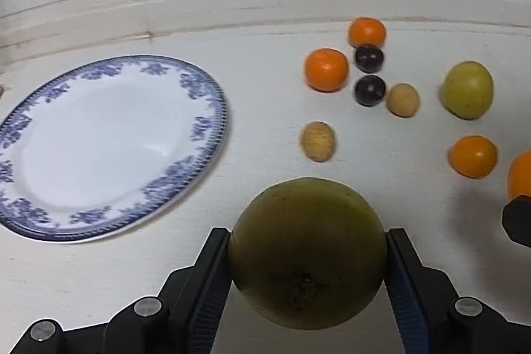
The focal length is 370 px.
Q1. For my lab report, what is the width of the green fruit at 306,250? No need to be exact. Reply in plain English.
A1. Around 5 cm, I'd say.

Q2. which is nearer, the green fruit at 306,250 or the blue-rimmed white plate
Reply in plain English.
A2. I'd say the green fruit.

